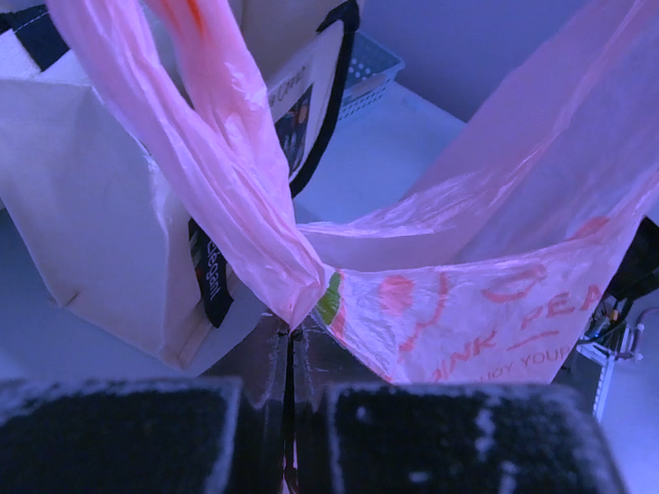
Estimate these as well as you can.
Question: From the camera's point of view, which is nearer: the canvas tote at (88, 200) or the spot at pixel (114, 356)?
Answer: Pretty sure it's the canvas tote at (88, 200).

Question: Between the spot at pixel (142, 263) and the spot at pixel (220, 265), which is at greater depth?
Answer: That's the spot at pixel (220, 265).

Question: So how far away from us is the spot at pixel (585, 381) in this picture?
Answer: Somewhere near 51.6cm.

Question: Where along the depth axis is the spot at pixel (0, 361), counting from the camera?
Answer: Looks like 36.3cm.

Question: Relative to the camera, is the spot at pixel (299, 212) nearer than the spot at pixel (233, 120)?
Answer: no

